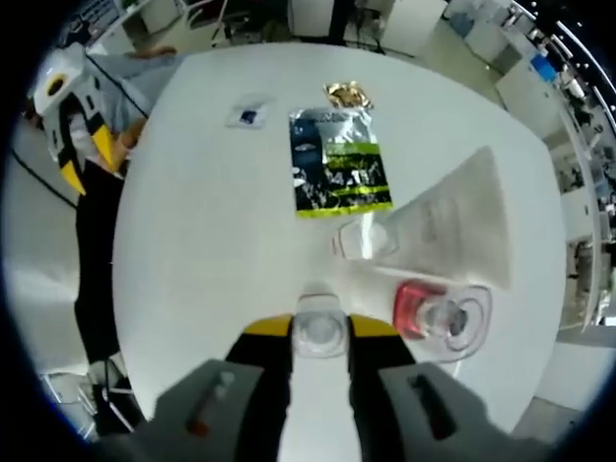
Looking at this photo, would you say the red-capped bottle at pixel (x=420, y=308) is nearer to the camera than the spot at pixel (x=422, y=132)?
yes
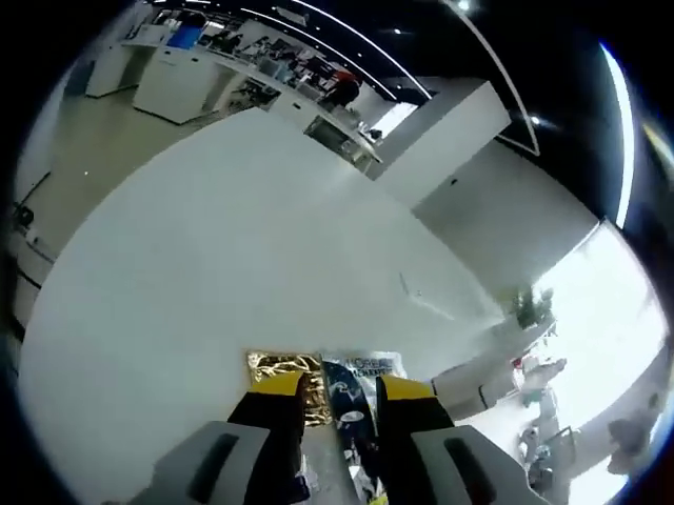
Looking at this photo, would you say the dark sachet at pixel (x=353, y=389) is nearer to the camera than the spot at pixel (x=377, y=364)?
yes
